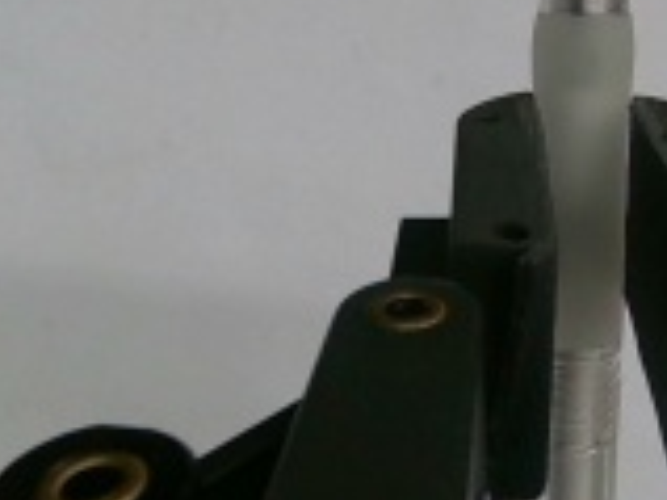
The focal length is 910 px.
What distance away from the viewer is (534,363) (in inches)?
3.14

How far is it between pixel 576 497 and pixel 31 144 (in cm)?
17.6

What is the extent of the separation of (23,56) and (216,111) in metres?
0.049

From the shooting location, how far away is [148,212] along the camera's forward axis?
0.768ft

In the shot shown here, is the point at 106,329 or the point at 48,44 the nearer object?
the point at 106,329

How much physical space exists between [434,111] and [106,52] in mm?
92

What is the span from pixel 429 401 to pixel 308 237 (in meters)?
0.175

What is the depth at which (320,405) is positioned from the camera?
0.066 m

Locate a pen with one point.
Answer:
(585, 233)

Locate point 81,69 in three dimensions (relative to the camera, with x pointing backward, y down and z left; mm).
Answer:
(-252, -48, 64)

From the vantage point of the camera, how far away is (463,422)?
0.063m

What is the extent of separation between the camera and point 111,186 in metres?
0.236

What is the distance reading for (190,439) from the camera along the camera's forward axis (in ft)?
0.681

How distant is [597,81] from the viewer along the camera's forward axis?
9.8 cm

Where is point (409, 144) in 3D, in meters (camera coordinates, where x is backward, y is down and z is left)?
(-0.264, -0.030, -0.022)

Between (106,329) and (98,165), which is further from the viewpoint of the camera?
(98,165)

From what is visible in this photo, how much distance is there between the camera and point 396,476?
5.9 cm
